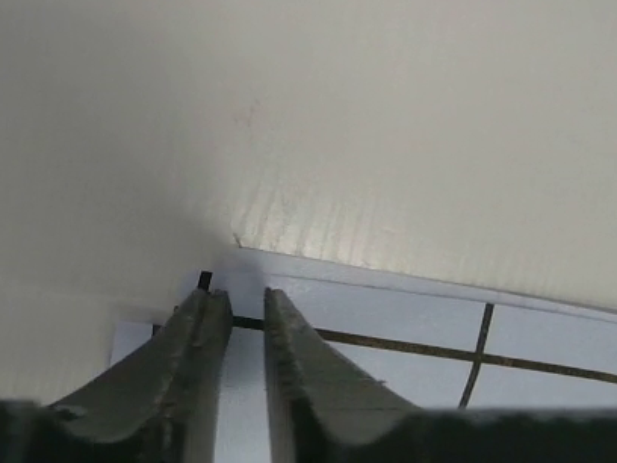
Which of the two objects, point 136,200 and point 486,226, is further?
point 486,226

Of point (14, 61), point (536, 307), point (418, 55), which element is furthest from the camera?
point (536, 307)

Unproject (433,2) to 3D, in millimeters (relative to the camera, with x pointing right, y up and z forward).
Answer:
(32, 59, 158)

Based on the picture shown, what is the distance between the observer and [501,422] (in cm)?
3.4

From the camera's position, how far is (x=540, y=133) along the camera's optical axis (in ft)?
0.57

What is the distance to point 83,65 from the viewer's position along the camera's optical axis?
0.439 ft

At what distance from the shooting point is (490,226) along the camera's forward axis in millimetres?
175

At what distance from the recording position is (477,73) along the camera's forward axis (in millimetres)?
165

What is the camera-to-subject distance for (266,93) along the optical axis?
14.9cm

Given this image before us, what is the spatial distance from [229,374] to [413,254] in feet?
0.20

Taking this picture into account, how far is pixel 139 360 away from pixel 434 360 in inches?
4.19

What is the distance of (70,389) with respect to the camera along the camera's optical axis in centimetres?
14.7

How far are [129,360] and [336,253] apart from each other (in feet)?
0.26

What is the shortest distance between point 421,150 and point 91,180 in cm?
8.7

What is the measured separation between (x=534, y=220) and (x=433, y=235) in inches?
1.26

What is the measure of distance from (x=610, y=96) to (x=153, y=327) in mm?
144

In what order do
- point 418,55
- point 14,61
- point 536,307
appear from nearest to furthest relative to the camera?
point 14,61, point 418,55, point 536,307

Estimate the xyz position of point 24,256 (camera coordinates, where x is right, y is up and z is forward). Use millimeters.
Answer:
(-69, -6, 137)

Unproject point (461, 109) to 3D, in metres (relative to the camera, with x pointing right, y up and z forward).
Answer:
(0.041, 0.033, 0.166)

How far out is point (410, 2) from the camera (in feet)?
0.51

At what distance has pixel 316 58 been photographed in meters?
0.15

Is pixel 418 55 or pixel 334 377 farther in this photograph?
pixel 418 55

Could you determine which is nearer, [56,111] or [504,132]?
[56,111]
